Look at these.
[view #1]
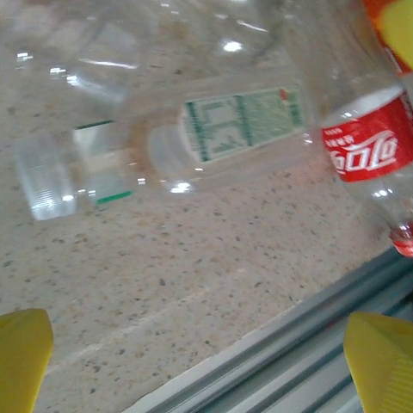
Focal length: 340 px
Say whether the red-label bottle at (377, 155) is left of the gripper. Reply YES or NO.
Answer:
NO
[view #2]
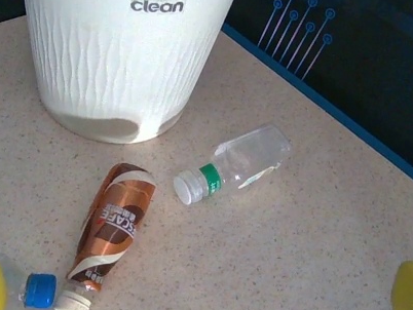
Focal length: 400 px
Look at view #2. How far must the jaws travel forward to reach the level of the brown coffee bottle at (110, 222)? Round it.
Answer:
The gripper's remaining advance to be level with the brown coffee bottle at (110, 222) is 25 cm.
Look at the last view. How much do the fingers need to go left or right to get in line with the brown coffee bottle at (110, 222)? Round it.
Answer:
I need to move sideways to line up with the brown coffee bottle at (110, 222), and the move is 9 cm to the left.
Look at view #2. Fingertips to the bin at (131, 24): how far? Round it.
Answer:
The separation between the fingertips and the bin at (131, 24) measures 32 cm.
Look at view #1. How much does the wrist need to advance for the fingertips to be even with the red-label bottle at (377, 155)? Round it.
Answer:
The forward offset of the red-label bottle at (377, 155) from the gripper's fingertips along the gripper's axis is 15 cm.
